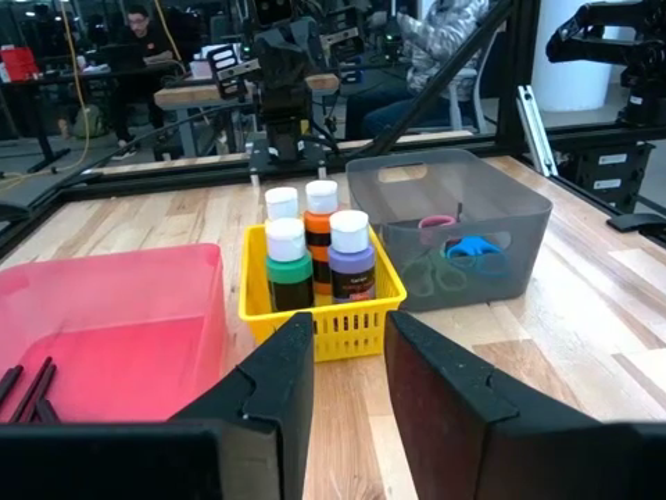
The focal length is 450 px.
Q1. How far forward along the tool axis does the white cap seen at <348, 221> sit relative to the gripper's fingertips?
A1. 0.204 metres forward.

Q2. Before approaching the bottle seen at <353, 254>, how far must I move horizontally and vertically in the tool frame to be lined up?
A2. The in-plane displacement from the gripper axis to the bottle seen at <353, 254> amounts to 0.017 metres right and 0.052 metres down.

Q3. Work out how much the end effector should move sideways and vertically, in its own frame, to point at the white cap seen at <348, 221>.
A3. The sideways and vertical offset from the gripper's axis to the white cap seen at <348, 221> is 0.014 metres right and 0.030 metres down.

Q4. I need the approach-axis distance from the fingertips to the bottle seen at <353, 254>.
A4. 0.199 metres or so.

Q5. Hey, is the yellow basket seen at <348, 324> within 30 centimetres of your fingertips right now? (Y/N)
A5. Y

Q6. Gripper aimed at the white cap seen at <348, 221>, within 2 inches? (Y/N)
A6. Y

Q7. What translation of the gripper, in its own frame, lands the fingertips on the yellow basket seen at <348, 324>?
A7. You'd move 0.014 metres right, 0.097 metres down and 0.180 metres forward.

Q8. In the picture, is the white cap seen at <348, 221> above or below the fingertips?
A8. The white cap seen at <348, 221> appears above the fingertips in the picture.

